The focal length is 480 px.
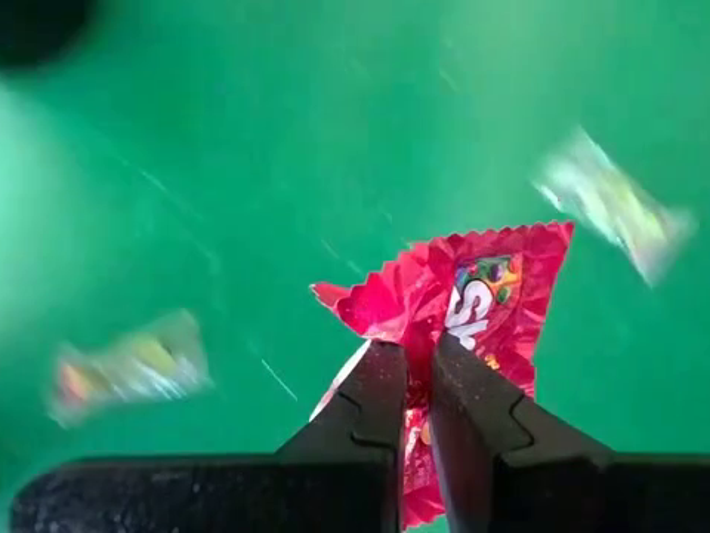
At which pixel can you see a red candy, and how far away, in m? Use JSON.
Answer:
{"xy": [465, 302], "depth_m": 0.107}

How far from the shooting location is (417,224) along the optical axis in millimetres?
251

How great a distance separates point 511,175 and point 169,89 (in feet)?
0.624

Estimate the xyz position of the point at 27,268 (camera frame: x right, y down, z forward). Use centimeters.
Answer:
(-17.7, 0.1, 26.4)

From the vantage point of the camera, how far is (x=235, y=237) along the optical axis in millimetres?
257

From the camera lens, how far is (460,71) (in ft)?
0.834

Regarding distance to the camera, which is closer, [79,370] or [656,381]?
[656,381]

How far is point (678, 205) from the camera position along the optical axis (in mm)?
242

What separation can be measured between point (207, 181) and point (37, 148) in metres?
0.097

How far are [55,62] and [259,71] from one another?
4.49 inches

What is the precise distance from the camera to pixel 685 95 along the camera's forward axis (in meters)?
0.245

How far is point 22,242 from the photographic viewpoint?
265 mm

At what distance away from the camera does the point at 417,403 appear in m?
0.093

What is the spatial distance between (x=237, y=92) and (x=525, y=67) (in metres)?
0.155

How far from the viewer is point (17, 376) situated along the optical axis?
10.27 inches

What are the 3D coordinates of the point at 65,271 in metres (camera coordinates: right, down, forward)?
(-0.156, 0.003, 0.262)
